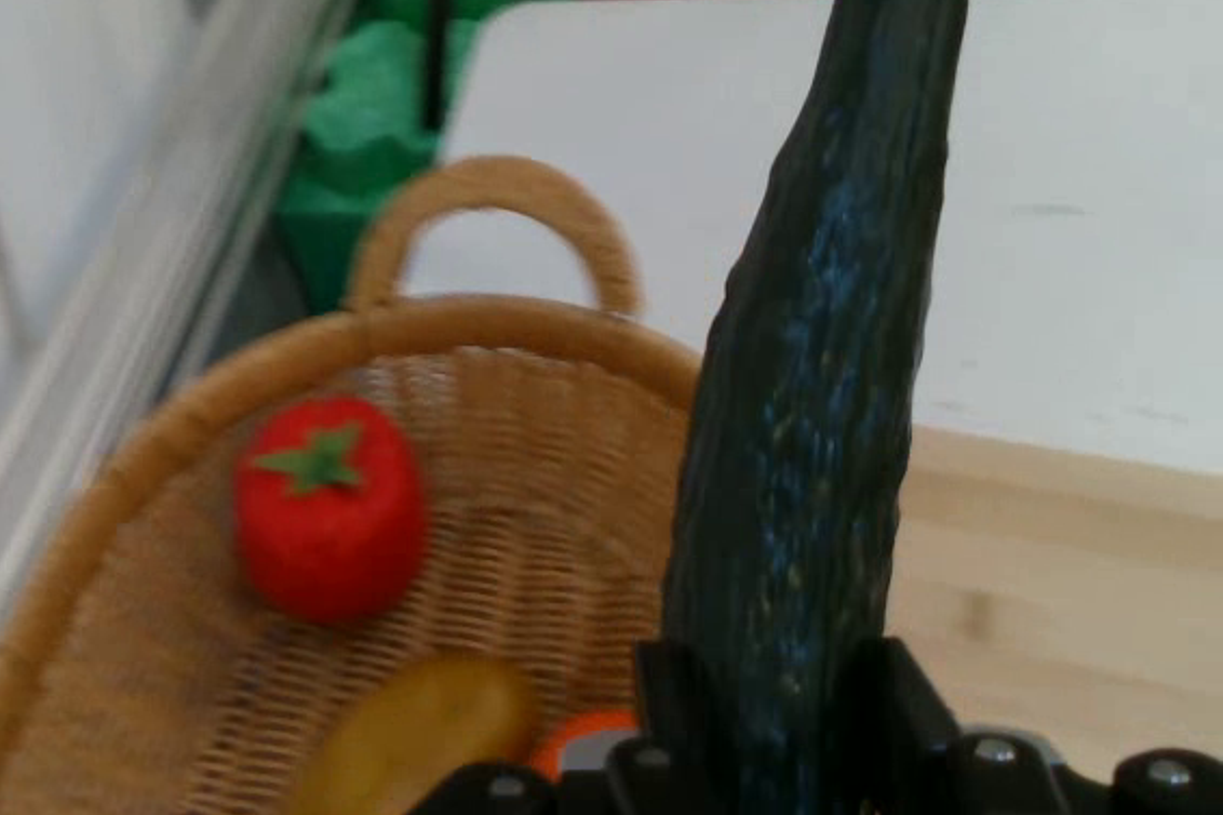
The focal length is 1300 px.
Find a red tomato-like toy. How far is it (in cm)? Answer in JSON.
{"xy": [327, 478], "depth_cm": 43.8}
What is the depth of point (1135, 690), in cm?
43.7
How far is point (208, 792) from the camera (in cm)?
45.2
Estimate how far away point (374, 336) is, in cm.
48.3
